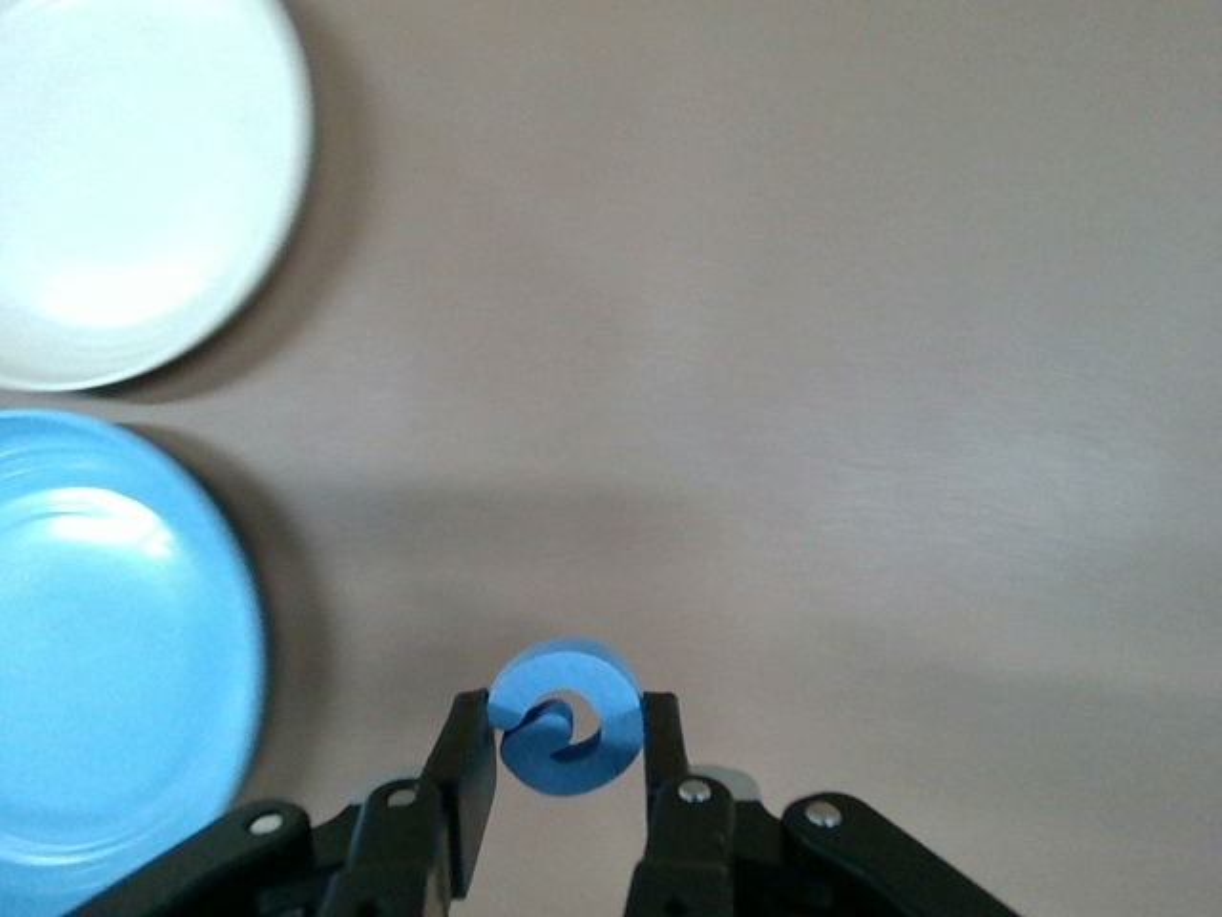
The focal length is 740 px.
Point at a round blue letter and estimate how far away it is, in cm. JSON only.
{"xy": [568, 723], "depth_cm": 14.6}
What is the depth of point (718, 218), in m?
0.294
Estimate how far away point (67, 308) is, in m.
0.314
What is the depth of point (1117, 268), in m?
0.279
